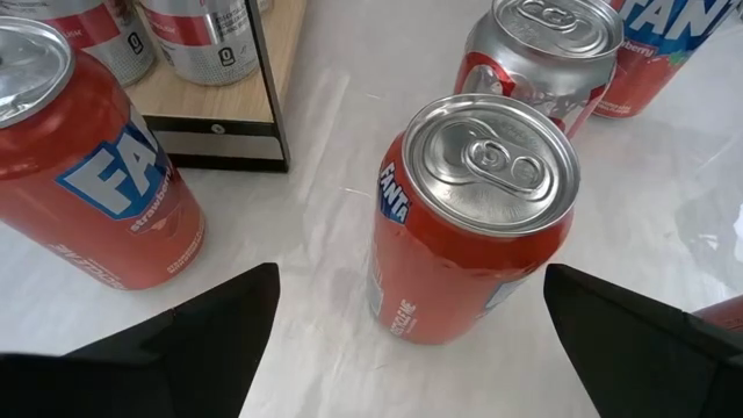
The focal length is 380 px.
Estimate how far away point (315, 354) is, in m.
0.197
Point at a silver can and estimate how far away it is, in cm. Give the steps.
Position in the image: (542, 42)
Edges: (475, 25), (610, 79)
Size in the image = sqrt((610 - 475)^2 + (79 - 25)^2) = 145 px
Actual size ≈ 5.9 cm
Depth = focal length * actual size / size in the image = 380 * 5.9 / 145 = 15.5 cm
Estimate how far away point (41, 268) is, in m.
0.211
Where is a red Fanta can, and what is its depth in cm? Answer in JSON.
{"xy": [669, 24], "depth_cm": 22.9}
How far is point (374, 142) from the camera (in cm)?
27.4
